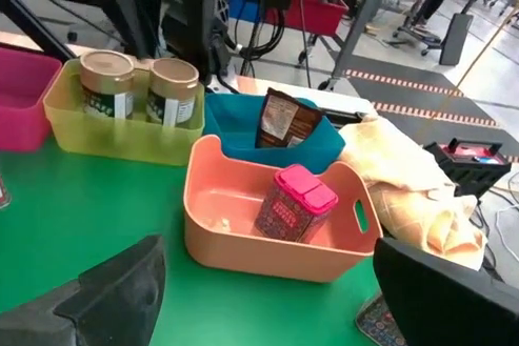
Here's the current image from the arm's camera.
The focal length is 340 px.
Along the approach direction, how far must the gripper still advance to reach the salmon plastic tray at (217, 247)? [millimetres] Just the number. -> 186
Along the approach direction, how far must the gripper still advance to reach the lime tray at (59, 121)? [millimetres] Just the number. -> 298
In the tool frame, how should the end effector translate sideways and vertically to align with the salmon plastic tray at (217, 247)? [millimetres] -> 36 to the left; 107 down
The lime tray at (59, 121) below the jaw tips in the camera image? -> no
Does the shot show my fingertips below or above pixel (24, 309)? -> above
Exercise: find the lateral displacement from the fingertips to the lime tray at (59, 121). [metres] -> 0.225 to the left
